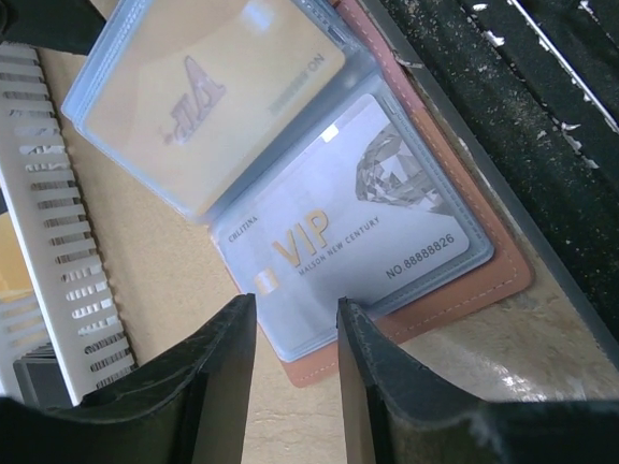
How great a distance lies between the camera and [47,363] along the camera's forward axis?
25.6 centimetres

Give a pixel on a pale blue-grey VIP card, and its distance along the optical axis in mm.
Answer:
(351, 225), 146 mm

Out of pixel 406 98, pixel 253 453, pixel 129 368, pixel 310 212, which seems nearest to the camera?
pixel 406 98

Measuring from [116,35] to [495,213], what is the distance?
0.13 metres

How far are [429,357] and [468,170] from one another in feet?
0.21

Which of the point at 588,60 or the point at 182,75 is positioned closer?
the point at 588,60

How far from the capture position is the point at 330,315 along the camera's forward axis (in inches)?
6.17

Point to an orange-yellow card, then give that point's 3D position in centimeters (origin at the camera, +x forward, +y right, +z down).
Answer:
(201, 80), at (14.9, -3.5, -4.9)

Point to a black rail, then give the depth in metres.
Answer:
[609,187], 0.109 metres

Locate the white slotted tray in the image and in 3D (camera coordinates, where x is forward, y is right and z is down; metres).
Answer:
[56, 203], at (0.241, -0.131, -0.015)

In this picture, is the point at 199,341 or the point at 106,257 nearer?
the point at 199,341

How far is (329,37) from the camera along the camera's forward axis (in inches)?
5.29

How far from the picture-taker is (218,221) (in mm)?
182

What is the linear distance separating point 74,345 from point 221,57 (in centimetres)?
16.5

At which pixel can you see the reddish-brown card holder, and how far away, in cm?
(475,294), 13.5 cm

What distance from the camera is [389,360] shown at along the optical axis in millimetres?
93

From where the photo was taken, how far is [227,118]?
0.15 m

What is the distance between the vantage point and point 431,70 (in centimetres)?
13.4

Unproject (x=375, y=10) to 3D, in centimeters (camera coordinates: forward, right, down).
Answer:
(13.8, 2.0, -6.7)

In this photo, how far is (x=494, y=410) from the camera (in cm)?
3.3

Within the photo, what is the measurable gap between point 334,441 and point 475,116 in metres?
0.13

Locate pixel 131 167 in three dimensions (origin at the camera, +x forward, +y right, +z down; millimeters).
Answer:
(172, -66, -24)
